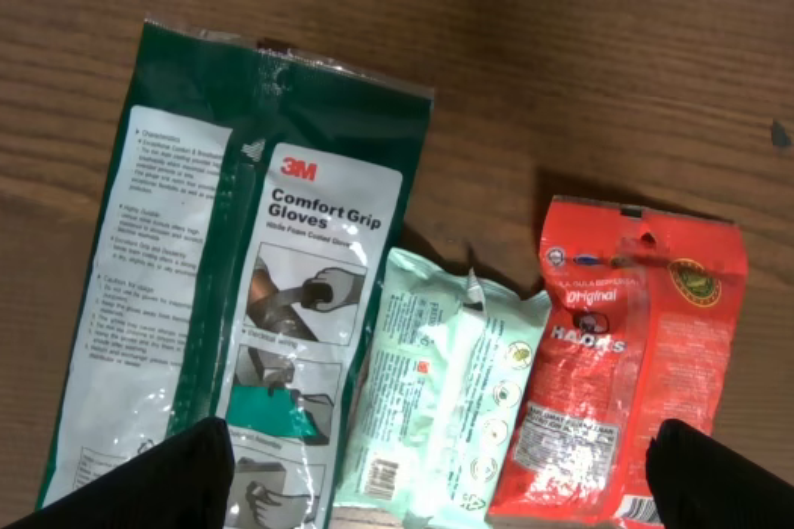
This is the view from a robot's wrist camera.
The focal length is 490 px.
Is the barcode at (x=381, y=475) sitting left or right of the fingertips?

left

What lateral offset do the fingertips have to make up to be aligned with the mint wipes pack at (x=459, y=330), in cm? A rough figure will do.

right by 1 centimetre

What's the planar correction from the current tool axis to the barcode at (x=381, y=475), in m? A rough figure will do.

left by 0.03 metres / down by 0.11 metres

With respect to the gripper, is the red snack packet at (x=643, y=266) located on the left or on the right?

right

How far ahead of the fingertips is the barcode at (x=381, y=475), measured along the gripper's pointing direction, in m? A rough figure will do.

0.09 metres

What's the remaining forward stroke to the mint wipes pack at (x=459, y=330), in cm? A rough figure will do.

12 centimetres

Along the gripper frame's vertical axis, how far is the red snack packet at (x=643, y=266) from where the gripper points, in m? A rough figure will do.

down by 0.03 metres

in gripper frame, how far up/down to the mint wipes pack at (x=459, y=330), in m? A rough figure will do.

down by 0.05 metres

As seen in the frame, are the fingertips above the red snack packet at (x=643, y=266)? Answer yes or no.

no

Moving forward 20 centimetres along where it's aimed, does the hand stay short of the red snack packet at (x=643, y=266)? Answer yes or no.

no

